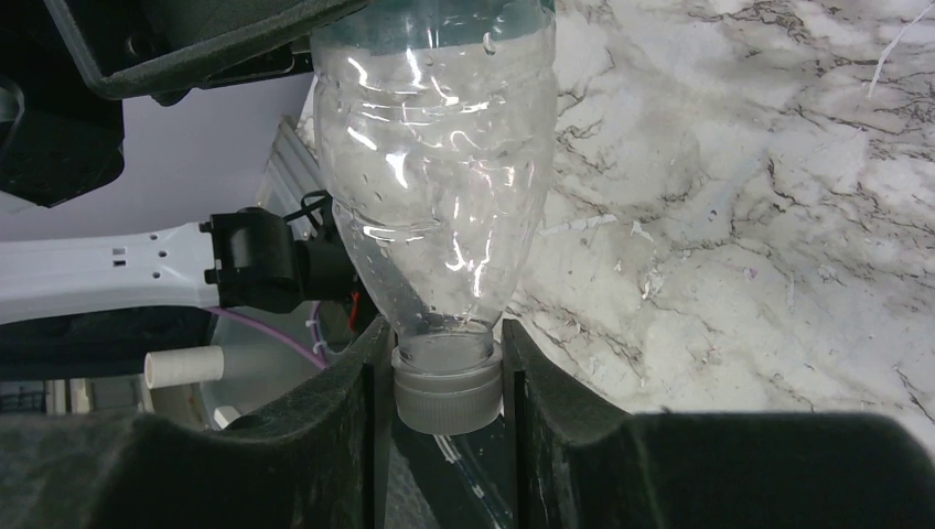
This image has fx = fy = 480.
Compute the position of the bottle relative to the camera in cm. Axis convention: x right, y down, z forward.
(-0.8, -4.3, 11.7)
